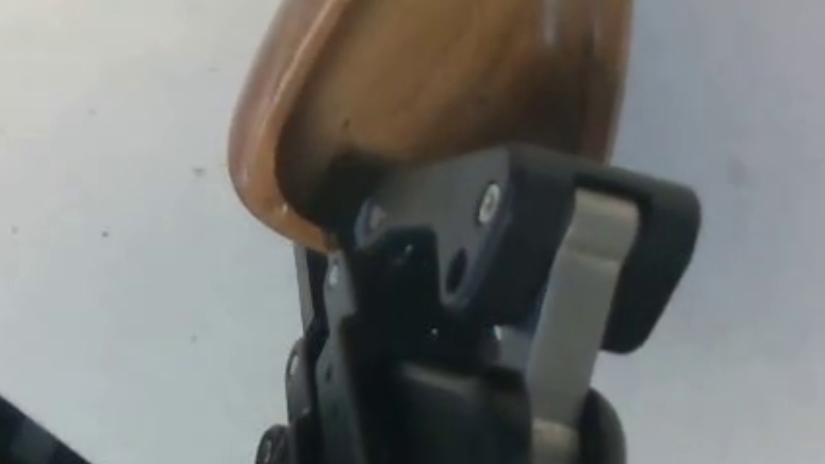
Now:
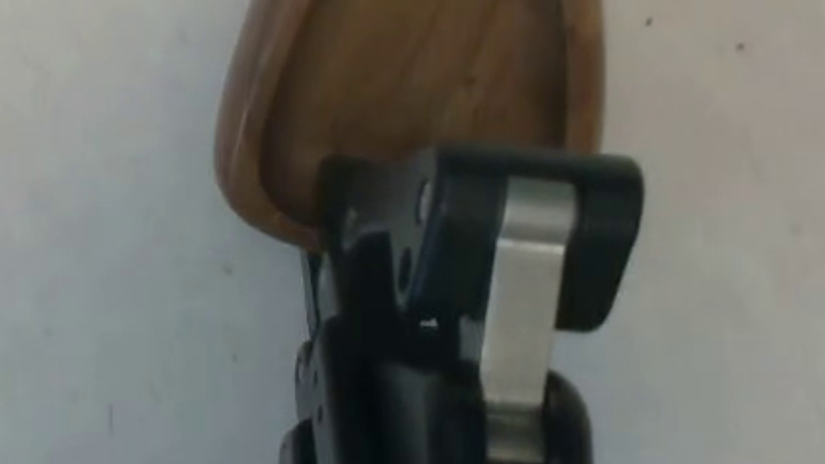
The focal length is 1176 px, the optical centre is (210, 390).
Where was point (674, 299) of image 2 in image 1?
out of view
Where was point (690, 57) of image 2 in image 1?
out of view
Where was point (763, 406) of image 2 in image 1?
out of view
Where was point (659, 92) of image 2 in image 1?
out of view
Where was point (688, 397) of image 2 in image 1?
out of view
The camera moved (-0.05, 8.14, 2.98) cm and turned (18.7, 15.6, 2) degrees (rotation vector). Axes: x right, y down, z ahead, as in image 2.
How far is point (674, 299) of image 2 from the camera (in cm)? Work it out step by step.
Same point in image 1: out of view, so can't triangulate
Depth by eye ≈ 30.3 cm
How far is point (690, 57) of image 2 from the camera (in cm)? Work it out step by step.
Same point in image 1: out of view, so can't triangulate
Depth by eye ≈ 26.2 cm
